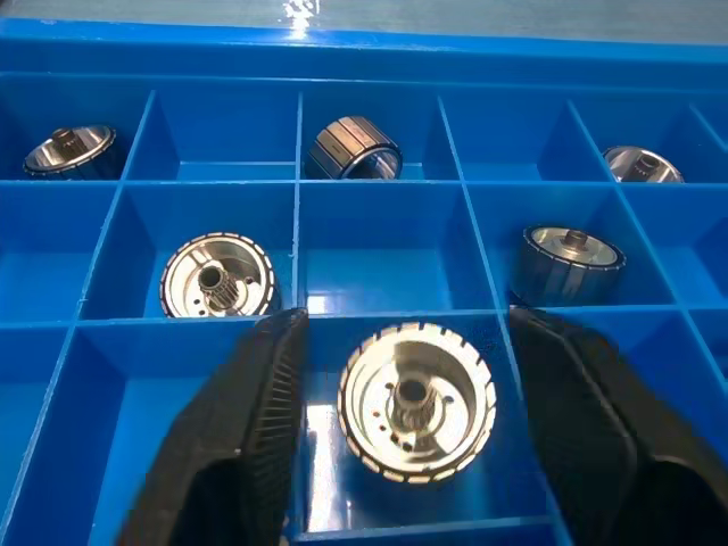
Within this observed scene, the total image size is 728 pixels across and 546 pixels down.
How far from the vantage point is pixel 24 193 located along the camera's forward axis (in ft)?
0.488

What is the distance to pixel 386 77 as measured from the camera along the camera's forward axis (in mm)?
174

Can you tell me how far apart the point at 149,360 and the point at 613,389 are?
0.411ft

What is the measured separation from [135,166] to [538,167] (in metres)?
0.171

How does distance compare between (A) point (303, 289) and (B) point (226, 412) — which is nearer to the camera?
(B) point (226, 412)

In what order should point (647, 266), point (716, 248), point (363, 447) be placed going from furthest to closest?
point (716, 248), point (647, 266), point (363, 447)

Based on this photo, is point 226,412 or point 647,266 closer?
point 226,412

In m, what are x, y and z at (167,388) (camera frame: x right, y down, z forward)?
(-0.062, 0.039, 0.148)

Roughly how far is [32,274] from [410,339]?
145 millimetres

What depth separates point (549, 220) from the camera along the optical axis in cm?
17.6

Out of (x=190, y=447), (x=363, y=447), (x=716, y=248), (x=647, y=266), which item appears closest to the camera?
(x=190, y=447)

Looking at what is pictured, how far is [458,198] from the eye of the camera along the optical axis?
0.535 feet

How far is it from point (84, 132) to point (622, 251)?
0.677 feet

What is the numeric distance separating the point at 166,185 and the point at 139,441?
0.083m

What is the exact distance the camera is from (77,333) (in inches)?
4.75

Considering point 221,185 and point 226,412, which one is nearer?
point 226,412

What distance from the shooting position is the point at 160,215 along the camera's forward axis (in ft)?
0.527

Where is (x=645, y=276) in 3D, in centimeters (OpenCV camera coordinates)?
(9.9, 0.2, 15.1)

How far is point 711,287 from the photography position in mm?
188

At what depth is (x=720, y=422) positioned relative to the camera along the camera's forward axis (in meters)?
0.120

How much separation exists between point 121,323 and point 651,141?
232 millimetres

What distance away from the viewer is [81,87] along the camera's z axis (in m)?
0.165

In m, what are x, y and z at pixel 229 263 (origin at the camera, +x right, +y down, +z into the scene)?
(-0.044, -0.002, 0.158)
